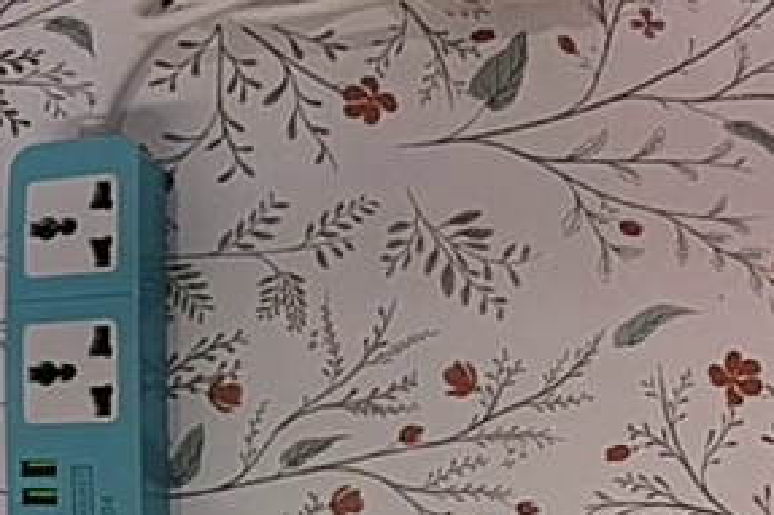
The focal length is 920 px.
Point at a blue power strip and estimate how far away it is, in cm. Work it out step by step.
Pixel: (90, 416)
Edge pixels: (5, 374), (162, 372)
Size in pixels = √((162 - 5)² + (374 - 372)²) = 157 px
Physical size ≈ 5.3 cm
Depth = focal length · physical size / size in pixels = 920 · 5.3 / 157 = 31.1 cm
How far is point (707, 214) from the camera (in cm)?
29.7
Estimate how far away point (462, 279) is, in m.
0.310
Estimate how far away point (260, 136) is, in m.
0.323
